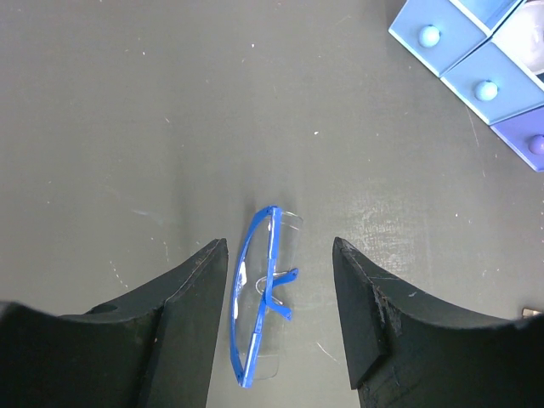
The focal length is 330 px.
Operator: Let me know the depth of point (19, 231). Answer in centimetres.
Robot: 29.7 cm.
Operator: What distance separates point (328, 32) from point (212, 180) (centimetres)?
Robot: 19.1 cm.
Operator: Please tell me the depth of point (136, 224) as seen from the camera. Answer in centimetres.
Robot: 30.8 cm.
Operator: How far off is point (257, 336) from whoever took this picture (centimetres)?
Robot: 27.7 cm.
Operator: Guess how far point (212, 180) is from the lens. Answer in centimetres.
Robot: 31.7 cm.
